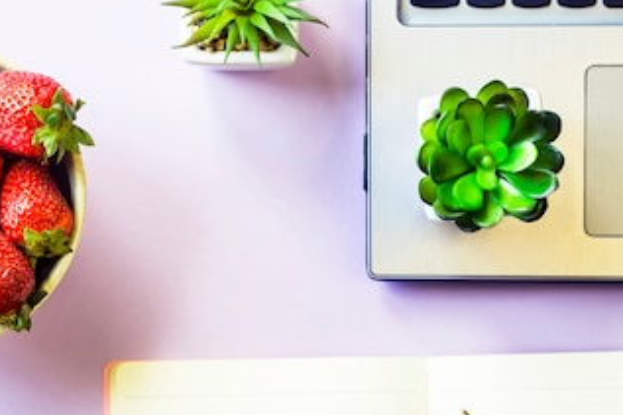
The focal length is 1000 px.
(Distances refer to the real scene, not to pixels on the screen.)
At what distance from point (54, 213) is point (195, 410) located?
0.16 metres

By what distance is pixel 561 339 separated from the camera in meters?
0.61

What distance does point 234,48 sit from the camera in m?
0.57

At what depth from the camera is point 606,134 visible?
1.86 ft

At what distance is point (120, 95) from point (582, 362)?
0.33 metres

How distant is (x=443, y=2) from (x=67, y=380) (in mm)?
318

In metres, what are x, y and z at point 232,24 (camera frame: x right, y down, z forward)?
(-0.04, -0.10, 0.55)

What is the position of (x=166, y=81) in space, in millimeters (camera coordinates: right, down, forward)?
(-89, -77, 619)

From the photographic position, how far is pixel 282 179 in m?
0.62

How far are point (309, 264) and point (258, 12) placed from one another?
16cm

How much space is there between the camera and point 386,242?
0.57m

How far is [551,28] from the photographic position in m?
0.56

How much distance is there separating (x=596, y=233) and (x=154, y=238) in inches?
10.5

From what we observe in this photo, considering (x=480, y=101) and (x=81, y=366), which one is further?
(x=81, y=366)

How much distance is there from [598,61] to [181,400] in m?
0.31

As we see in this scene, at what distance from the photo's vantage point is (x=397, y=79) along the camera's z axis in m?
0.57

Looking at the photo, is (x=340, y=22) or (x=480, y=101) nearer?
(x=480, y=101)

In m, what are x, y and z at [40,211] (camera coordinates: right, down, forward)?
(-0.14, 0.00, 0.51)

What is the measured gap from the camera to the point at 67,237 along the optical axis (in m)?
0.52

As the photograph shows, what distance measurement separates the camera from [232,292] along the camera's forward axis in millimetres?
614

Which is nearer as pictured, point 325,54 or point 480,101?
point 480,101
